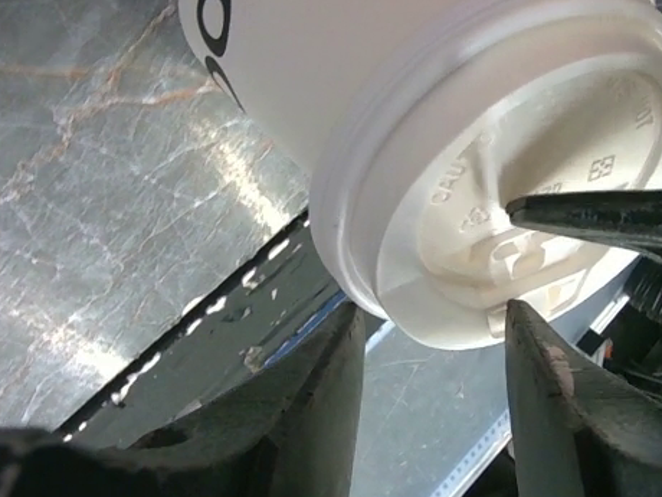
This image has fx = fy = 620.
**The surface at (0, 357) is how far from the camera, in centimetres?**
The surface at (0, 357) lies at roughly 21.7 centimetres from the camera.

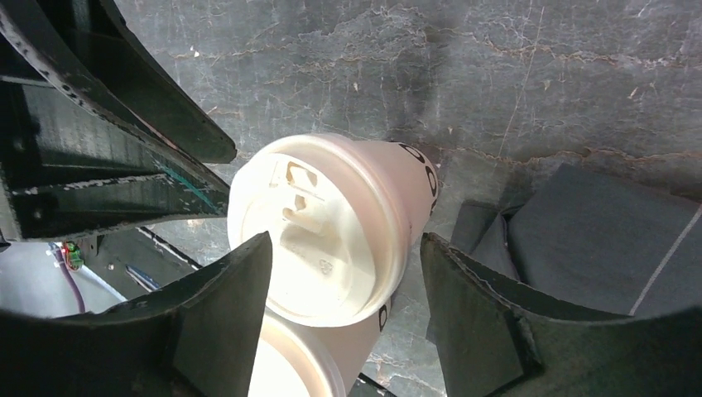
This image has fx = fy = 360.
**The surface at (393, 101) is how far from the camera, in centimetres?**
The surface at (393, 101) lies at roughly 24.1 centimetres from the camera.

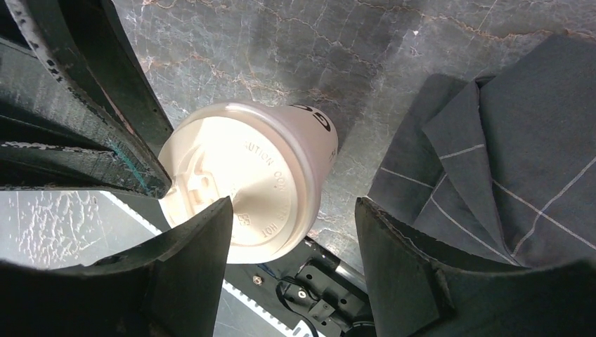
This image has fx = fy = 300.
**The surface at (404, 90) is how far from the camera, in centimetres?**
The surface at (404, 90) lies at roughly 22.0 centimetres from the camera.

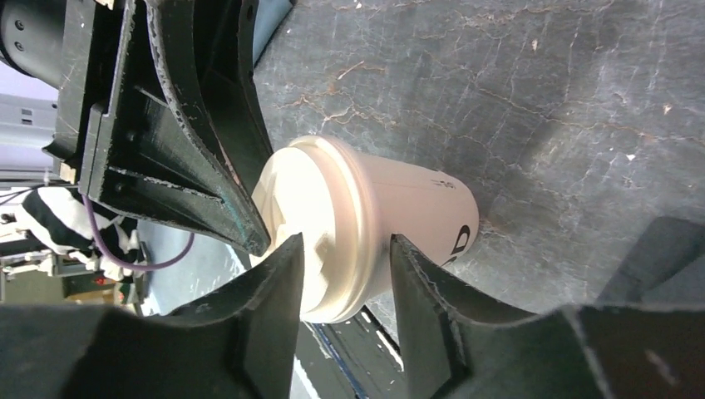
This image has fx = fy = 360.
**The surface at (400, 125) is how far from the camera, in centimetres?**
The surface at (400, 125) lies at roughly 27.5 centimetres from the camera.

